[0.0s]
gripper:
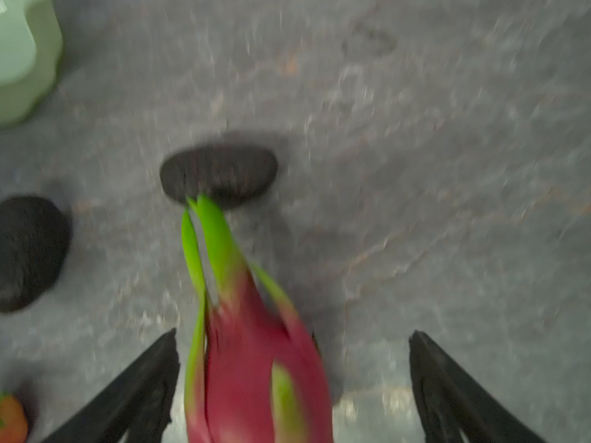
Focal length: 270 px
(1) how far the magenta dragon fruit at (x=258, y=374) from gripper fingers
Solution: Around 2 inches to the magenta dragon fruit at (x=258, y=374).
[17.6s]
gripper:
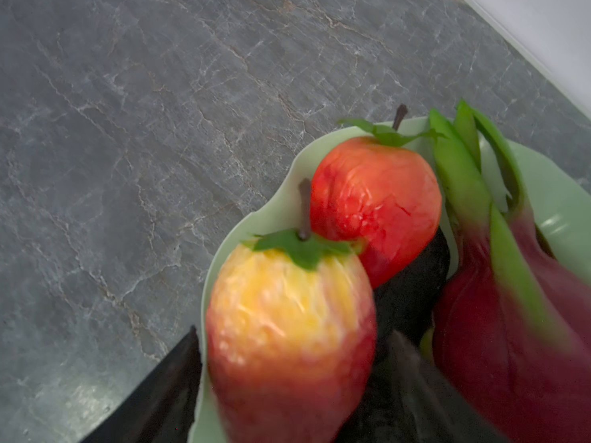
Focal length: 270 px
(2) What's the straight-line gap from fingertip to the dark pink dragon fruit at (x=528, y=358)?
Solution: About 3 inches straight-line.
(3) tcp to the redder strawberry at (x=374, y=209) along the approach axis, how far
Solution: I'd say 1 inch.
